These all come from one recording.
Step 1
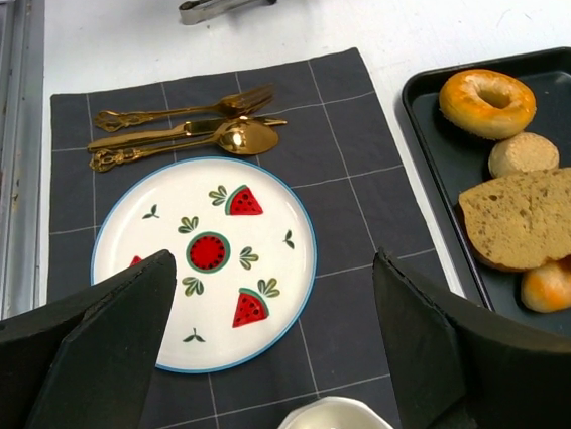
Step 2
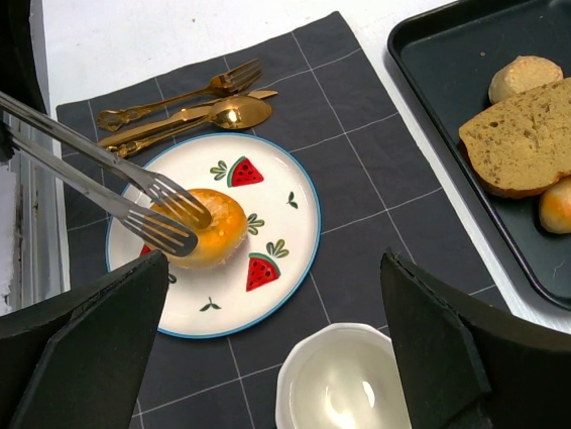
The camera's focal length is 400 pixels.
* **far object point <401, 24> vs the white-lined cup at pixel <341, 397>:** point <401, 24>
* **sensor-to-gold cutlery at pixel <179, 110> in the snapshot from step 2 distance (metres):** 0.456
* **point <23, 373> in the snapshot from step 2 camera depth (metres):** 0.067
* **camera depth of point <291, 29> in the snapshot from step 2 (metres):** 0.490
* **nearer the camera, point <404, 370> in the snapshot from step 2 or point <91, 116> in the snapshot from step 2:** point <404, 370> in the snapshot from step 2
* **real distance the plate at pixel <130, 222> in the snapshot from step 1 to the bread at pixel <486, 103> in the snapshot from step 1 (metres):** 0.379
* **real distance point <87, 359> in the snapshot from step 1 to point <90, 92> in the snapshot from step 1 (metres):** 0.458
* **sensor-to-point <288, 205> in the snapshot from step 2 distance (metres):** 0.380
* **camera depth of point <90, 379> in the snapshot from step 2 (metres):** 0.091
